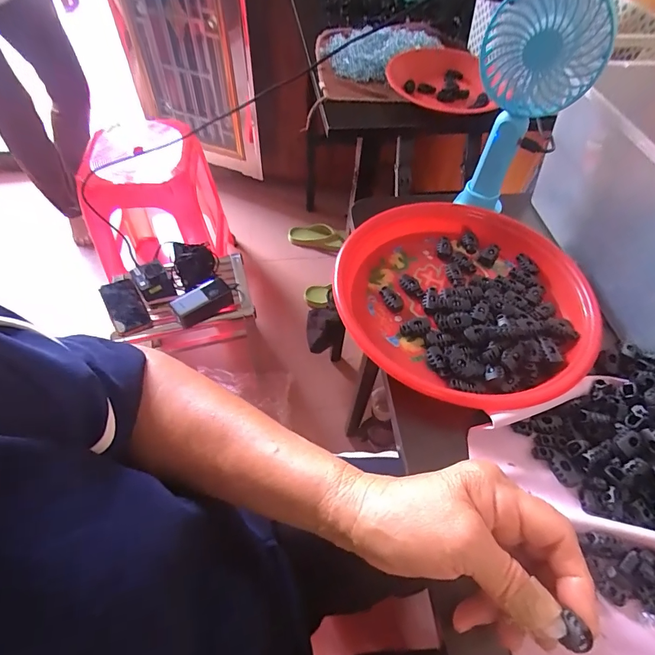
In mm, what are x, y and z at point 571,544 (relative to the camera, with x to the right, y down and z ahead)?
(129, 115, 209)

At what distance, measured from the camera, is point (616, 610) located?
24.7cm

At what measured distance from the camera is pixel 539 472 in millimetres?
295

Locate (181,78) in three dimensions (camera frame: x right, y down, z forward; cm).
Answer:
(-58.5, -99.4, 157.7)

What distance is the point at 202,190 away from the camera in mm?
1365

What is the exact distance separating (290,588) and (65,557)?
0.248 m

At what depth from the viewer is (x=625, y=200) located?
13.58 inches

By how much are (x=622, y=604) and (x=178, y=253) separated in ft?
3.081

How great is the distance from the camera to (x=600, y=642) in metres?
0.237

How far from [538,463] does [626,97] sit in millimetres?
671

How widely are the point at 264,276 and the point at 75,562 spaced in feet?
4.487

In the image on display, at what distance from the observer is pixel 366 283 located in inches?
15.57

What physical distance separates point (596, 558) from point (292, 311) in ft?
4.170

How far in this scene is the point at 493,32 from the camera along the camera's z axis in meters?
0.338

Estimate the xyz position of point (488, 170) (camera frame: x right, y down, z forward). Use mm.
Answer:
(172, -167, 420)

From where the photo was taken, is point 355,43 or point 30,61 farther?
point 30,61

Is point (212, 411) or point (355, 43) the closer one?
point (212, 411)

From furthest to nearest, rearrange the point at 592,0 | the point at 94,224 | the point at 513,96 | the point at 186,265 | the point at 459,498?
the point at 94,224
the point at 186,265
the point at 513,96
the point at 592,0
the point at 459,498

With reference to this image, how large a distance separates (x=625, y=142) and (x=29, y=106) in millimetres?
1457

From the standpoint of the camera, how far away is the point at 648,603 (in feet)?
0.805

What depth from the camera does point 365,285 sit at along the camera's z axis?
393 mm

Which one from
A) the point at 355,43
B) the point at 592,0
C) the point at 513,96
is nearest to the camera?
the point at 592,0

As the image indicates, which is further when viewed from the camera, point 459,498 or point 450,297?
point 450,297
